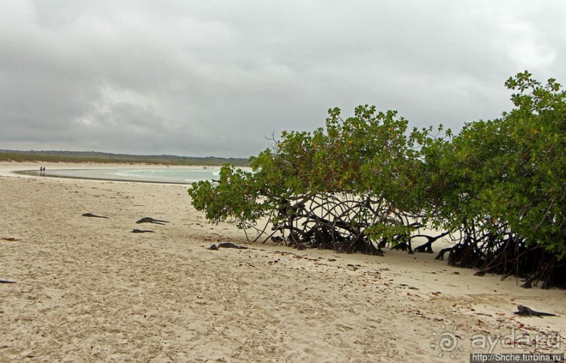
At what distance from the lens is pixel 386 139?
10023 mm

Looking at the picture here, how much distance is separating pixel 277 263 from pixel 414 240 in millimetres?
7083

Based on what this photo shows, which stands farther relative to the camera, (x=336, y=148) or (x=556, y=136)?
(x=336, y=148)

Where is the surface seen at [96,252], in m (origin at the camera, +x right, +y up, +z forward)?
(-3.12, -1.19, 7.39)

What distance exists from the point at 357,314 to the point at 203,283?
6.99ft

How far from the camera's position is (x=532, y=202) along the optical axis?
694 cm

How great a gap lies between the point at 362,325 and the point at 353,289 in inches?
56.8

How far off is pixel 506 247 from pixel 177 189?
24.5 metres

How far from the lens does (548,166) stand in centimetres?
630

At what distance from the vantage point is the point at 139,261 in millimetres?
6965

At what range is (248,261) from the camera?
7617 millimetres

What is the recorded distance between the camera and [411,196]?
888 cm

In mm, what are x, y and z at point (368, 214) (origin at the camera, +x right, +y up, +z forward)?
(1932, -744, 9969)

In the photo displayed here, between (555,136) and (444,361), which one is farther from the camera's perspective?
(555,136)

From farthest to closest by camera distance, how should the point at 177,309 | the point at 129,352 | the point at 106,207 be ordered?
the point at 106,207 → the point at 177,309 → the point at 129,352

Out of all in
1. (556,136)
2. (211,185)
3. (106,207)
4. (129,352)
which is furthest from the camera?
(106,207)

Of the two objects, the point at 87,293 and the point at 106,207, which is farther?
the point at 106,207

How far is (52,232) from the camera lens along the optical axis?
9039 mm

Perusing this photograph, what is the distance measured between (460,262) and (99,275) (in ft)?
23.5

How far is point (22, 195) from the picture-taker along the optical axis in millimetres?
16688

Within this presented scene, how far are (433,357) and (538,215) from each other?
12.0ft

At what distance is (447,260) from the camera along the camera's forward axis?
1009 centimetres

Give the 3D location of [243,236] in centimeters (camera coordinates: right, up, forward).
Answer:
(-109, -150, 1207)
